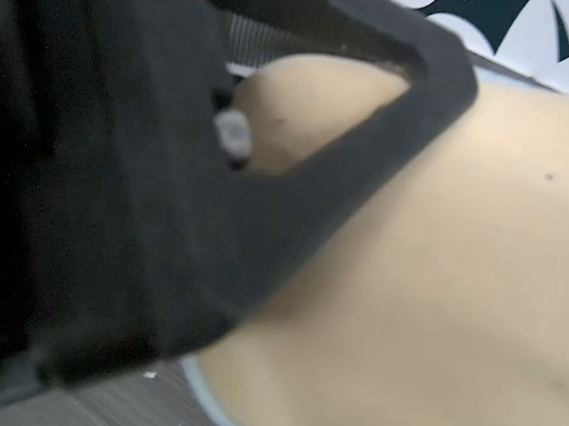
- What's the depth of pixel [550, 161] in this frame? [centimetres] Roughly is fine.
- approximately 8 centimetres
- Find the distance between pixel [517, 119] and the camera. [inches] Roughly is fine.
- approximately 3 inches
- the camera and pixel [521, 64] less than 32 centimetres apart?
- no
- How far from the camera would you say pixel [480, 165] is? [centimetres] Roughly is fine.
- approximately 8 centimetres
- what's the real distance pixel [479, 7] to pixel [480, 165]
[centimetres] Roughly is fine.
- approximately 48 centimetres
